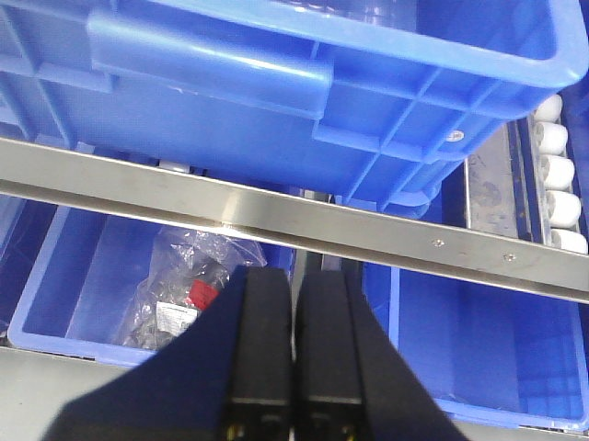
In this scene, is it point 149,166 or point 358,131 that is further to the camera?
point 149,166

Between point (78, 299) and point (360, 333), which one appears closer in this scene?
point (360, 333)

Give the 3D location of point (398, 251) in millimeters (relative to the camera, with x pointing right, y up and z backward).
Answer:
(83, -37, -329)

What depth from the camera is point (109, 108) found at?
11.21 inches

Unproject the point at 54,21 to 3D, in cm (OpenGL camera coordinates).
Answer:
(-11.1, 8.7, -22.1)

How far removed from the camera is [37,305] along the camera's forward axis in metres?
0.644

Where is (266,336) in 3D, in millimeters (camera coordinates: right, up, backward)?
(-3, -27, -91)

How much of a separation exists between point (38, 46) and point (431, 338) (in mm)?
829

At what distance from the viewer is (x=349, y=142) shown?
27.4cm

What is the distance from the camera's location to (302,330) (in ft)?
0.308

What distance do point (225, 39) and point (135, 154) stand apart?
0.161 m

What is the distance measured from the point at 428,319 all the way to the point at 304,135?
71.7 centimetres

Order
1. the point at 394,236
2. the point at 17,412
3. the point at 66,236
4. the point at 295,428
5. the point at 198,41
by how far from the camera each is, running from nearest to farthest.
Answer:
the point at 295,428 < the point at 198,41 < the point at 394,236 < the point at 66,236 < the point at 17,412

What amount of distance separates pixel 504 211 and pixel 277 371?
13.16 inches

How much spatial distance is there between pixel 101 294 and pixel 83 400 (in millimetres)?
813

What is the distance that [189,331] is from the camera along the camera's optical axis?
0.088 m

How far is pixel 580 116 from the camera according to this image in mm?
431

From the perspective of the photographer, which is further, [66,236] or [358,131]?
[66,236]

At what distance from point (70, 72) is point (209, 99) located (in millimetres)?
78

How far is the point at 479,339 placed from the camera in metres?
0.881

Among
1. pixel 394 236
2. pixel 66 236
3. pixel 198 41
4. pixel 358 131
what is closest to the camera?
pixel 198 41

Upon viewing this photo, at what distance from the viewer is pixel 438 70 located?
0.690 ft

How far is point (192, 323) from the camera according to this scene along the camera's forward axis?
0.091 m
